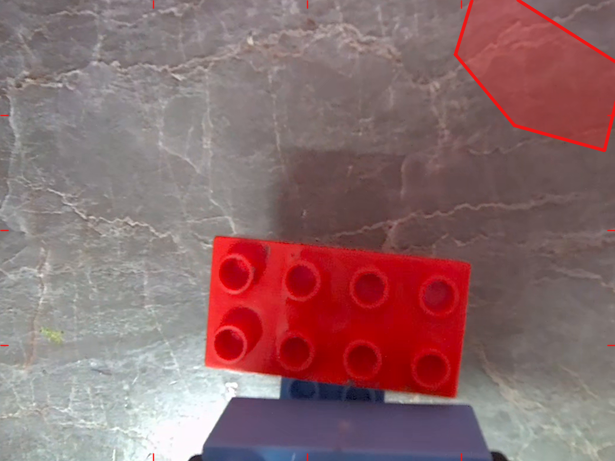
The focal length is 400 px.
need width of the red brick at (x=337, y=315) 1.2 inches
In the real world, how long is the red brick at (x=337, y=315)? 2.5 inches
